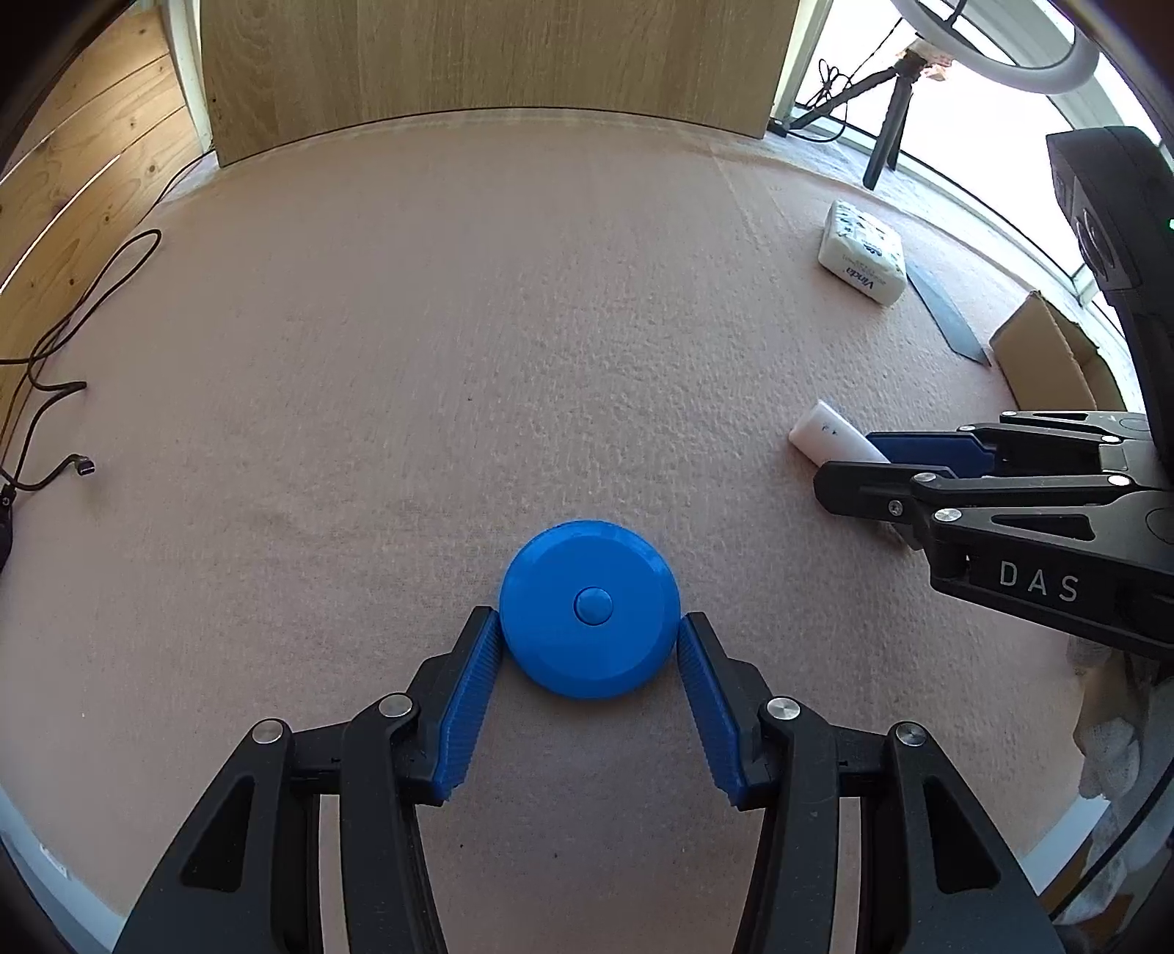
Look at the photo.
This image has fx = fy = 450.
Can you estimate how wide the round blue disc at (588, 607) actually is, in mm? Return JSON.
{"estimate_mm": 49}
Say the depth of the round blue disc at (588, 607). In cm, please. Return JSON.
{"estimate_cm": 11.7}
